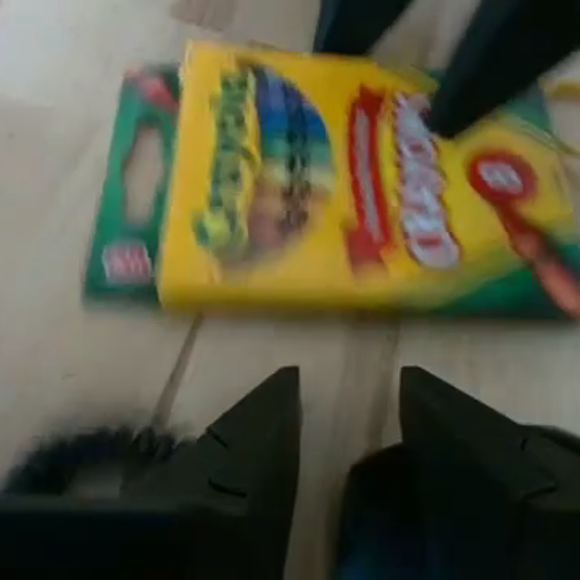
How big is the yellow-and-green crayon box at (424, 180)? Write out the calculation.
True size ≈ 9.2 cm
Edge pixels: (173, 175), (566, 184)
Size in the image = √((566 - 173)² + (184 - 175)²) = 393 px
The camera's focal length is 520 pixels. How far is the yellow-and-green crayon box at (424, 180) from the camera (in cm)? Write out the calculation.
Depth = focal length × true size / size in the image = 520 × 9.2 / 393 = 12.2 cm
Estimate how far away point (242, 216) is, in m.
0.108
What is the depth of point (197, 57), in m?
0.122
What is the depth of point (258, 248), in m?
0.106
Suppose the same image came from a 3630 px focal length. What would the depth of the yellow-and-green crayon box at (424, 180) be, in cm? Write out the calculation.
Depth = focal length × true size / size in the image = 3630 × 9.2 / 393 = 85.0 cm
